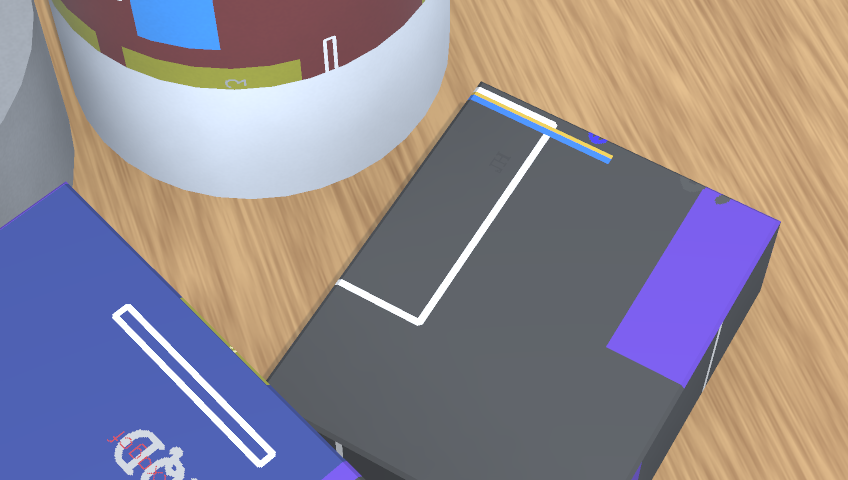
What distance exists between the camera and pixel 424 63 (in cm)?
39.1

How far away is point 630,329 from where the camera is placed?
34.5 cm

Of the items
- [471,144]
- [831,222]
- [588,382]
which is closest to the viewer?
[588,382]

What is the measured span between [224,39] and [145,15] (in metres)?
0.016

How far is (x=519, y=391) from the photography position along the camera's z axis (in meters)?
0.338

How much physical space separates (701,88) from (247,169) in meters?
0.106

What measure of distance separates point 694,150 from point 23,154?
0.478ft

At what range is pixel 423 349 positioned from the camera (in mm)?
343

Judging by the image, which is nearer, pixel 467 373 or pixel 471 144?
pixel 467 373

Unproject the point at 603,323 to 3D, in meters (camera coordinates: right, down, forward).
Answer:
(0.034, 0.016, 0.346)

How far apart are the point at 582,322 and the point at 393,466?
47mm

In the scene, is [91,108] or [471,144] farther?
[91,108]

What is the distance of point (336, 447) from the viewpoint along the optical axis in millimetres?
336

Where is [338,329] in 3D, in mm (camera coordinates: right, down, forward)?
(-16, 17, 345)

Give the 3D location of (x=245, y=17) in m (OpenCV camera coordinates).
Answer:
(-0.034, -0.042, 0.343)

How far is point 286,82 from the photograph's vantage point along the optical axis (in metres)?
0.362

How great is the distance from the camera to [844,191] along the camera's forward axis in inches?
15.58

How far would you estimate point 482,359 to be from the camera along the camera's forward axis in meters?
0.342

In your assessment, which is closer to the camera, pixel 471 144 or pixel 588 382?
pixel 588 382

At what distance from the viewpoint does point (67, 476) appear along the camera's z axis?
29.7cm

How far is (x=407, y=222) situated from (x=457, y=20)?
8.0cm

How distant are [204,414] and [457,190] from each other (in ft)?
0.273

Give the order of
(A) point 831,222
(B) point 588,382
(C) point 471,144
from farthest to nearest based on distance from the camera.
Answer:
1. (A) point 831,222
2. (C) point 471,144
3. (B) point 588,382
